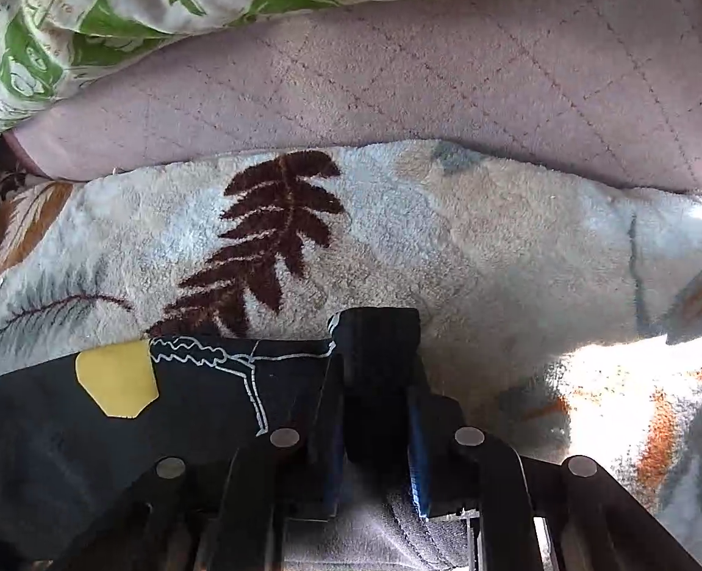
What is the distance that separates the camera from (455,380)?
13.2 cm

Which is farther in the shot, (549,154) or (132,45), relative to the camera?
(549,154)

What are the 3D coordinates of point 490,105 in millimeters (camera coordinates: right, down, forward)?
(58, -75, 137)

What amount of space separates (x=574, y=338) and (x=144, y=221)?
0.763ft

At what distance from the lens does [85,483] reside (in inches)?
5.51

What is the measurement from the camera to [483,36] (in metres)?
0.109

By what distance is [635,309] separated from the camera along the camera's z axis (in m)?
0.119

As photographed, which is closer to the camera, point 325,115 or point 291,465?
point 291,465

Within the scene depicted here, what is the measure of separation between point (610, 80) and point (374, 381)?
14.4cm

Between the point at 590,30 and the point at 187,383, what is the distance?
215 millimetres

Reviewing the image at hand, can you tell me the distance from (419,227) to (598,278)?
7.9 cm

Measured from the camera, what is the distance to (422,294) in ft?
0.477

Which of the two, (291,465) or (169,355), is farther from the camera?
(169,355)

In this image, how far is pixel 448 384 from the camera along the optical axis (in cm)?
13.2

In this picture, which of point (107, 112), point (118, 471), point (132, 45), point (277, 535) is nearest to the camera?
point (277, 535)

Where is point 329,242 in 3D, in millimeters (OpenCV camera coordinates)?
(-9, -19, 165)

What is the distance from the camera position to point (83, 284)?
0.205 m

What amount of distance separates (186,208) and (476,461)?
0.188 meters

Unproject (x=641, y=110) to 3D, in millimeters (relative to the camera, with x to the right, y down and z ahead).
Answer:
(122, -73, 109)

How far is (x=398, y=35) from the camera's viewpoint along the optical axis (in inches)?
4.65

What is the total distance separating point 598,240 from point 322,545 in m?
0.161

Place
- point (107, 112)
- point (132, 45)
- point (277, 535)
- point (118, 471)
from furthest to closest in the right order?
1. point (107, 112)
2. point (118, 471)
3. point (132, 45)
4. point (277, 535)

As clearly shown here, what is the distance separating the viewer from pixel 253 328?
160mm
